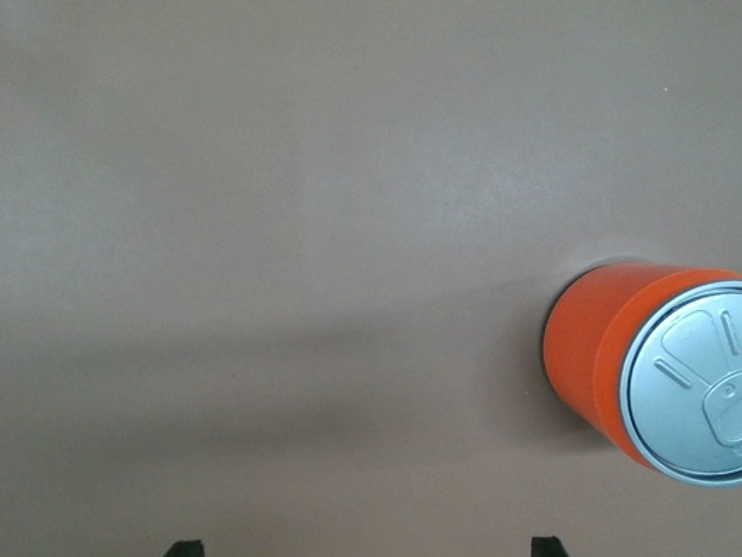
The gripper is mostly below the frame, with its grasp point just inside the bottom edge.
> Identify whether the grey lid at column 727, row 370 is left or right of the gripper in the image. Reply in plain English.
Relative to the end effector, the grey lid at column 727, row 370 falls on the right.
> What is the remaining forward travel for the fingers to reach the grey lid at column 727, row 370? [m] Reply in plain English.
The axial distance from the jaws to the grey lid at column 727, row 370 is 0.265 m.
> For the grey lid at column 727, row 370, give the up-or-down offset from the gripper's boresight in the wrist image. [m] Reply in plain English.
In the eye-in-hand camera, the up/down gap between the gripper's aim and the grey lid at column 727, row 370 is 0.009 m up.
